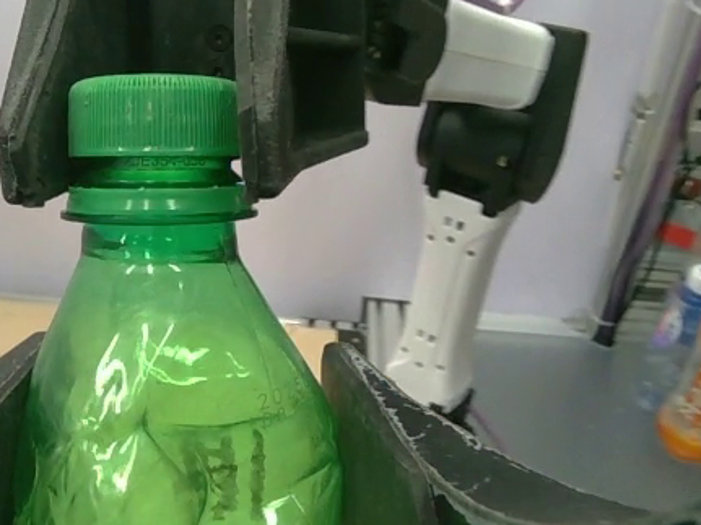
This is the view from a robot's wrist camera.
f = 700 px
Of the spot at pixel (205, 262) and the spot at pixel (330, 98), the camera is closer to the spot at pixel (205, 262).
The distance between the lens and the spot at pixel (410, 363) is twenty-five inches.
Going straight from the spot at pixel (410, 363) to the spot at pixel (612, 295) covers seventeen inches.
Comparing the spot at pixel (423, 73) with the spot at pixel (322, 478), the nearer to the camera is the spot at pixel (322, 478).
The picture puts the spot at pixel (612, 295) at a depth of thirty-seven inches.
